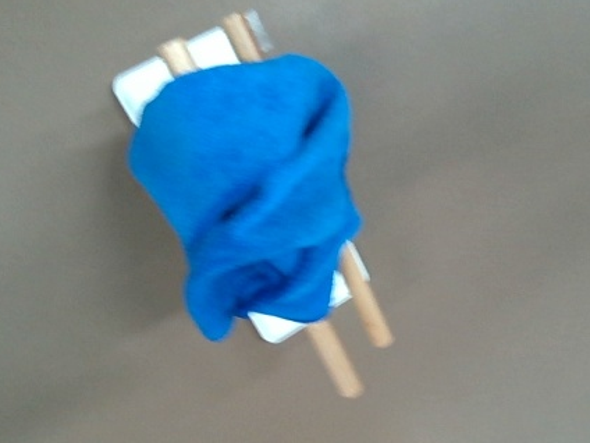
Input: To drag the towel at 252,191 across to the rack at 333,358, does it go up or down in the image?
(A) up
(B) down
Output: B
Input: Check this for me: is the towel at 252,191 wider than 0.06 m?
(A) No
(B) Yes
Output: B
